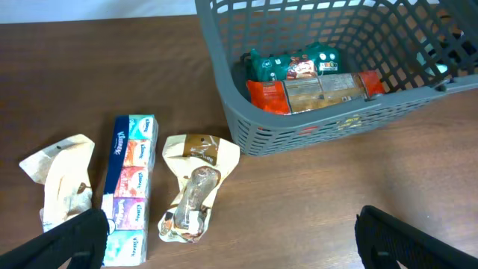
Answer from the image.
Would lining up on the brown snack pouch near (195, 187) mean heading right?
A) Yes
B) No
B)
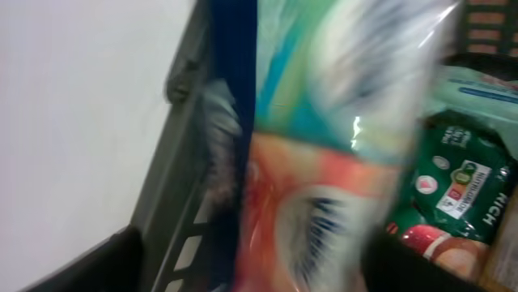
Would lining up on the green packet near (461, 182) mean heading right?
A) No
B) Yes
B)
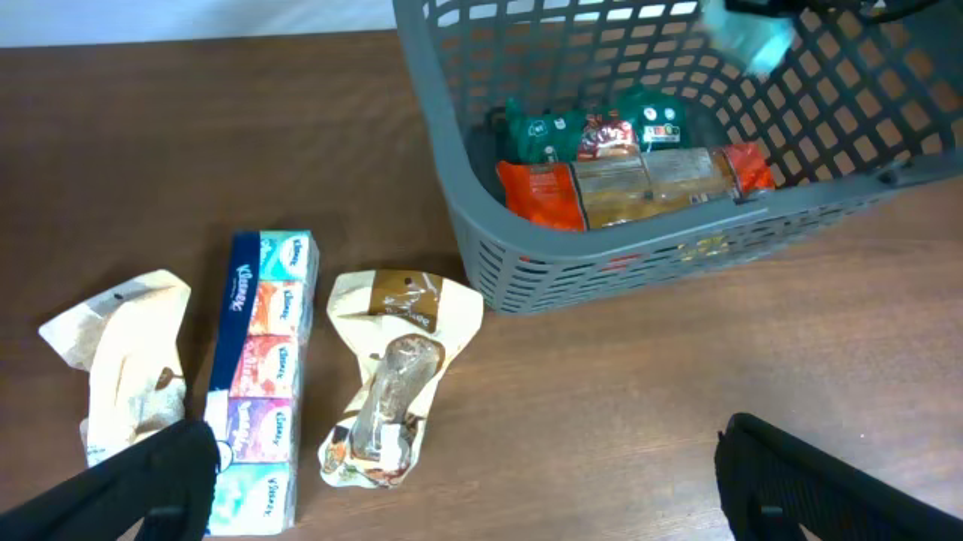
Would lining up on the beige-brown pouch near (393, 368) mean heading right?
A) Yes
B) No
B)
